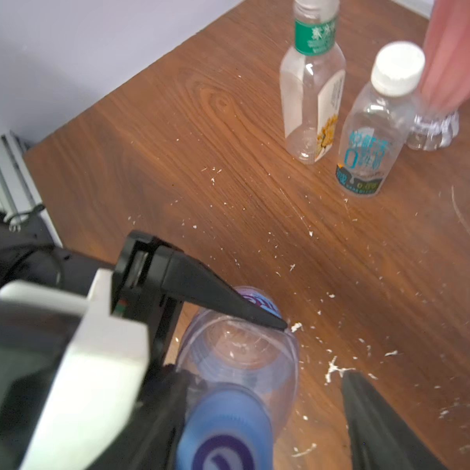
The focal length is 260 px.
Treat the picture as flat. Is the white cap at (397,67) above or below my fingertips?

Above

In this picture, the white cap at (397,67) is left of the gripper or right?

Right

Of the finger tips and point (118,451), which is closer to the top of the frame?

The finger tips

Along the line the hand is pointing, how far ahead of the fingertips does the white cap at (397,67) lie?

Approx. 20.7 cm

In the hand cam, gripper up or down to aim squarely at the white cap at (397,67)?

Up

